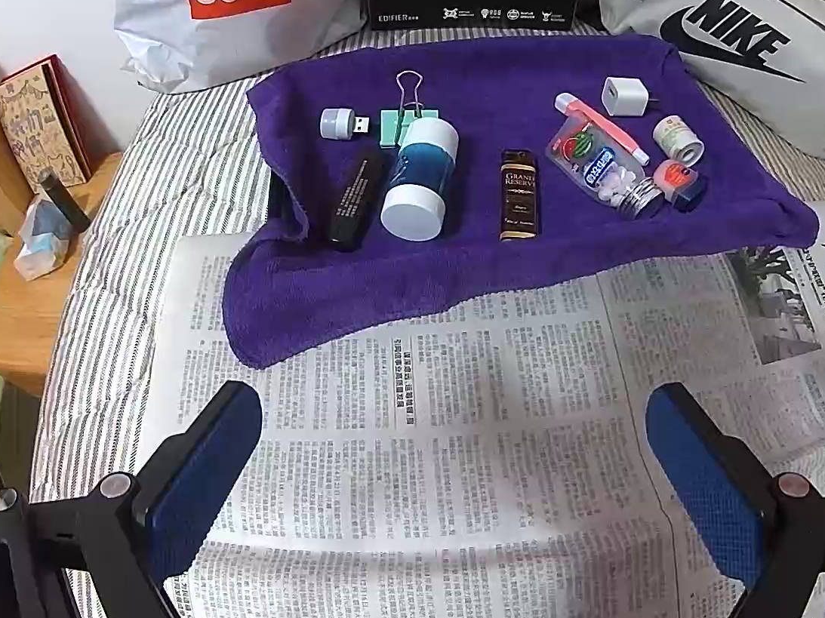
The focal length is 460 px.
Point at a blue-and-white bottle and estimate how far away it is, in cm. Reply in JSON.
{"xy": [420, 179], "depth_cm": 25.7}
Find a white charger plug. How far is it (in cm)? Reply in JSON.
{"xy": [622, 96], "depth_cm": 32.7}
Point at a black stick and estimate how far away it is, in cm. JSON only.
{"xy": [356, 202], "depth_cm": 27.7}
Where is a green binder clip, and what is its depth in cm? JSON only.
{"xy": [405, 115], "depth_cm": 31.2}
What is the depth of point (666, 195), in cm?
28.8
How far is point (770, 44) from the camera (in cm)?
30.5
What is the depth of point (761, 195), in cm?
26.1
